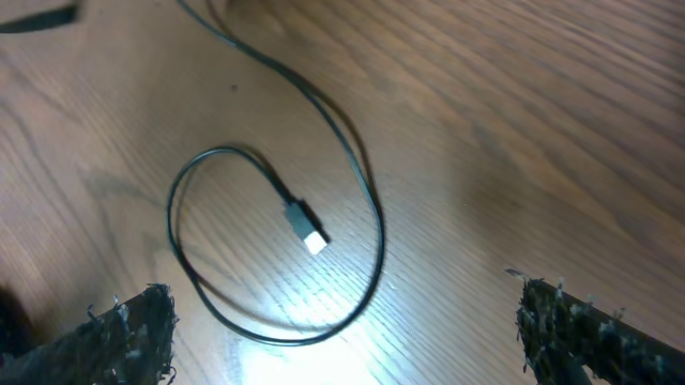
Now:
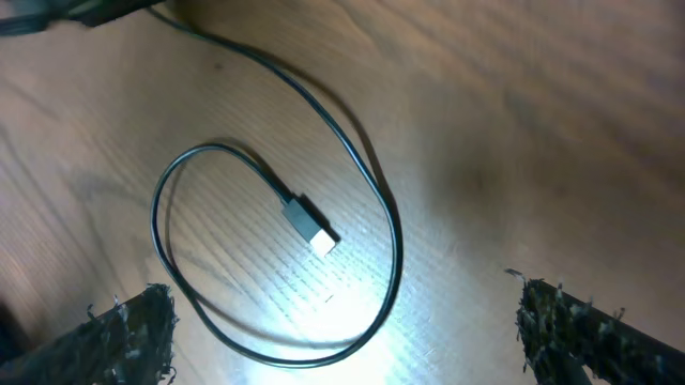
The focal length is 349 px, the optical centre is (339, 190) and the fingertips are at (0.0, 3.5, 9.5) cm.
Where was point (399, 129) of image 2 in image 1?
[385, 150]
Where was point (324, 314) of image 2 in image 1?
[312, 304]
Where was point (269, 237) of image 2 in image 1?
[269, 237]
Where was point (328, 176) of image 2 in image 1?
[323, 187]
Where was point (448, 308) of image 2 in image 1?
[420, 301]
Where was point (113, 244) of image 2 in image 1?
[125, 240]
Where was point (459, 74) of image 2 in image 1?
[437, 107]
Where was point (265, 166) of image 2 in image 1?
[272, 171]
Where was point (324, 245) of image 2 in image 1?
[317, 245]
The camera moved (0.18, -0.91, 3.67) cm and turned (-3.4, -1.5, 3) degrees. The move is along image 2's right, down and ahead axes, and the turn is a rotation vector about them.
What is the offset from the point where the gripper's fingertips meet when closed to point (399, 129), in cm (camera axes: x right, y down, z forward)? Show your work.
Same point in image 1: (385, 150)
Lens distortion: small
Corrected for the turn = (385, 150) rotated by (3.4, 1.5, -3) degrees = (392, 126)
Parallax in x = 392 - 399 = -7 px, too small to triangulate
Estimated depth ≈ 20.1 cm
Right of the camera = (x - centre x) * depth / focal length = (399 - 339) * 20.1 / 349 = 3.5 cm
Down from the camera = (y - centre y) * depth / focal length = (129 - 190) * 20.1 / 349 = -3.5 cm
Offset = (right, down, depth) - fingertips = (3.5, -3.5, 20.1) - (0.0, 3.5, 9.5) = (3.5, -7.0, 10.6) cm
Would the fingertips close on that exact spot? no
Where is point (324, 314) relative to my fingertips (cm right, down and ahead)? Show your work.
Same point in image 1: (312, 304)
Lens distortion: small
Corrected for the turn = (312, 304) rotated by (3.4, 1.5, -3) degrees = (327, 282)
Parallax in y = 282 - 314 = -32 px
Pixels from centre = 282 - 190 = 92 px
Depth = (focal length * move down - pixels from centre * move ahead) / parallax = (349 * (-0.91) - 92 * 3.67) / (-32) = (-317.59 - 337.64) / (-32) = -655.23 / (-32) = 20.5 cm
Right of the camera = (x - centre x) * depth / focal length = (324 - 339) * 20.5 / 349 = -0.9 cm
Down from the camera = (y - centre y) * depth / focal length = (314 - 190) * 20.5 / 349 = 7.3 cm
Offset = (right, down, depth) - fingertips = (-0.9, 7.3, 20.5) - (0.0, 3.5, 9.5) = (-0.9, 3.8, 11.0) cm
Would the fingertips close on that exact spot? no
